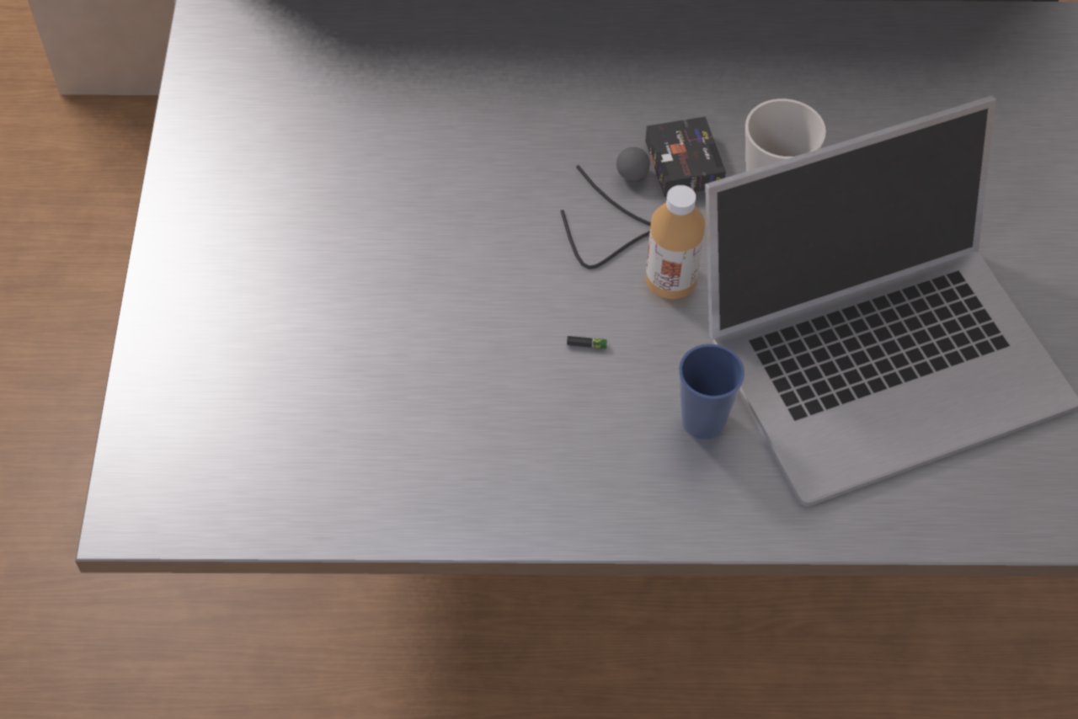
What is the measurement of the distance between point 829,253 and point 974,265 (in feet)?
0.630

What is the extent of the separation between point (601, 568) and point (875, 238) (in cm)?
47.6

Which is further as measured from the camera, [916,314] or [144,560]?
[916,314]

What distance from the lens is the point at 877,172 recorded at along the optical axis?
1.714 metres

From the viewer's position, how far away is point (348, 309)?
1.811m

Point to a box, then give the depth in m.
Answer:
(684, 154), 1.905 m

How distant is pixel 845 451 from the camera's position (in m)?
1.698

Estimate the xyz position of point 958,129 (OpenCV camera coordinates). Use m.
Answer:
(0.444, -0.244, 1.719)

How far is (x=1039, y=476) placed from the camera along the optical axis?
66.83 inches

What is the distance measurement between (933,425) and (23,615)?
4.538 feet

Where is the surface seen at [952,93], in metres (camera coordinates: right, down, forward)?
(0.510, -0.327, 2.000)

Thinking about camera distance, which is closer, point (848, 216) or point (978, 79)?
point (848, 216)

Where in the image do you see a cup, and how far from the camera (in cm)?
[708,379], 171.1 cm

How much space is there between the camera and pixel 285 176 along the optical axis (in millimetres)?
1919

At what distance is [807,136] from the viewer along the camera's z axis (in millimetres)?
1862

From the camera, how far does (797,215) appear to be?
1.711 m

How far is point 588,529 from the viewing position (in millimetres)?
1659

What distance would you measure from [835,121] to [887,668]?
836 millimetres
